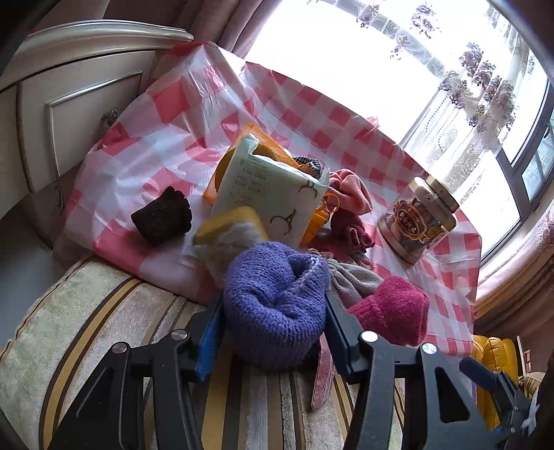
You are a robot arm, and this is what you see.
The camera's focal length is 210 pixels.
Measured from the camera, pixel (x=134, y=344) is 10 centimetres away.
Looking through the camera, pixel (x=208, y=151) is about 33 centimetres away.
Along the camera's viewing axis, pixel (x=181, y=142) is 28 centimetres out.
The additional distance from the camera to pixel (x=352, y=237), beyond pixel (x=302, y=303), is 16 centimetres.
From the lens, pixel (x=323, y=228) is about 28 centimetres away.
